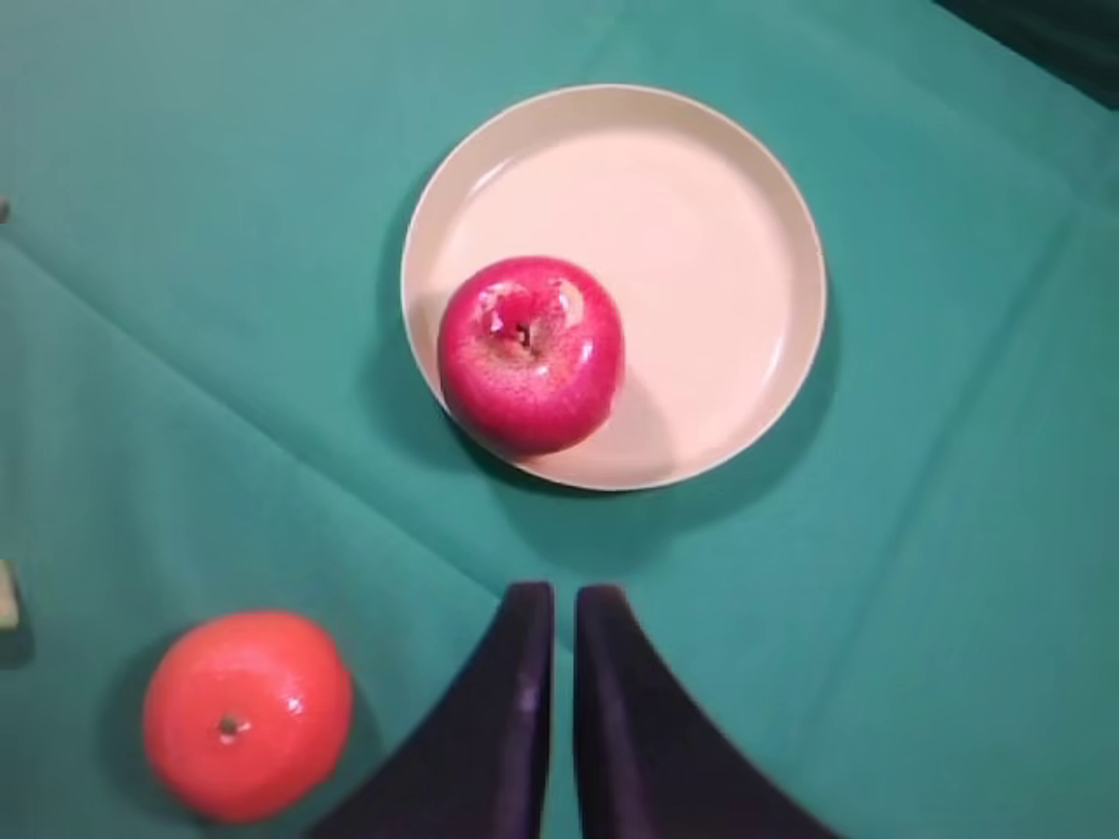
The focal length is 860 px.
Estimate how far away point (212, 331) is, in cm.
38.7
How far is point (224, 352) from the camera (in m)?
0.385
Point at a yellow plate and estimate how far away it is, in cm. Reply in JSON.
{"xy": [701, 226], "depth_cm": 39.6}
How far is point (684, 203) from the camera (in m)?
0.398
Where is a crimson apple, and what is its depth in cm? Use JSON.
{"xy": [528, 355], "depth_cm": 31.3}
